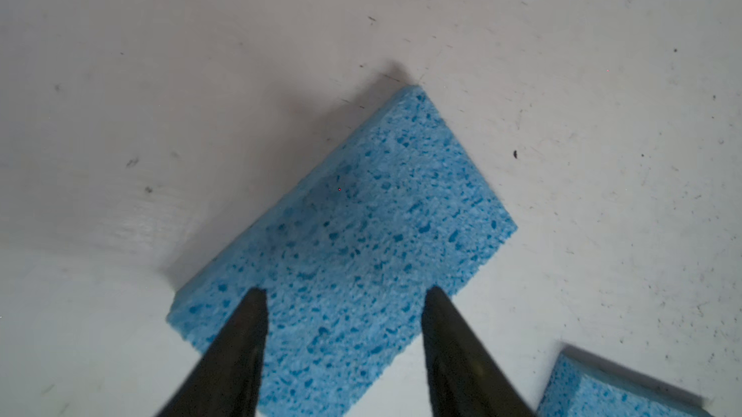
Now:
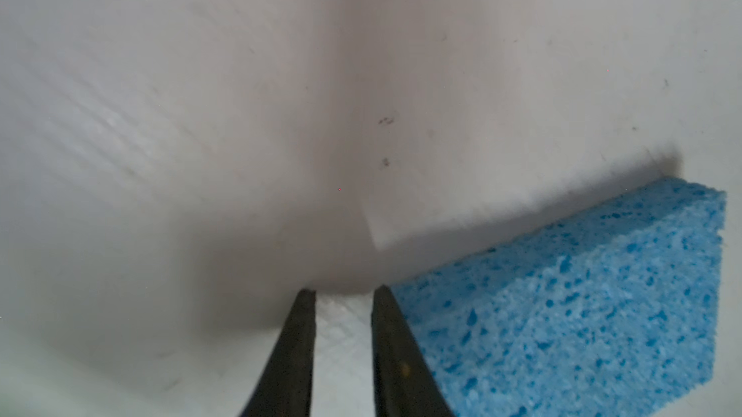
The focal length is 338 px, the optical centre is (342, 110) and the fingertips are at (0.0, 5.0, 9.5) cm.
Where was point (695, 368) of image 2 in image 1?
[491, 228]
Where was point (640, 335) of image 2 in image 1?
[410, 227]
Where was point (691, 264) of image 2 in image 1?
[421, 153]
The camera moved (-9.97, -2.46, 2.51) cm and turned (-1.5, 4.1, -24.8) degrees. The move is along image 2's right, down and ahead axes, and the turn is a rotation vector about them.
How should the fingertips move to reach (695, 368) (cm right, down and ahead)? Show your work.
In image 1: (491, 228)
Lens distortion: small
Corrected for the turn = (491, 228) rotated by (1.5, -4.1, 24.8) degrees = (404, 261)
Disparity in x = 404 - 695 = -291 px
Pixels from centre = 404 - 342 = 62 px
Depth = (focal length * move right - pixels from centre * move ahead) / disparity = (338 * (-9.97) - 62 * 2.51) / (-291) = (-3369.86 - 155.62) / (-291) = -3525.48 / (-291) = 12.1 cm
Right of the camera ≈ 12.7 cm
Down from the camera ≈ 8.7 cm
From the fingertips = (right, down, depth) - fingertips = (12.7, 8.7, 12.1) - (0.0, 5.0, 9.5) = (12.7, 3.7, 2.6) cm
Would closing now pinch that exact spot? no
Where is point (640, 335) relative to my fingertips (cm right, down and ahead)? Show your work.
In image 1: (410, 227)
Lens distortion: small
Corrected for the turn = (410, 227) rotated by (1.5, -4.1, 24.8) degrees = (333, 229)
Disparity in x = 333 - 640 = -307 px
Pixels from centre = 333 - 342 = -9 px
Depth = (focal length * move right - pixels from centre * move ahead) / disparity = (338 * (-9.97) - (-9) * 2.51) / (-307) = (-3369.86 - (-22.59)) / (-307) = -3347.27 / (-307) = 10.9 cm
Right of the camera ≈ 9.7 cm
Down from the camera ≈ 6.8 cm
From the fingertips = (right, down, depth) - fingertips = (9.7, 6.8, 10.9) - (0.0, 5.0, 9.5) = (9.7, 1.8, 1.4) cm
Would closing now pinch that exact spot? no
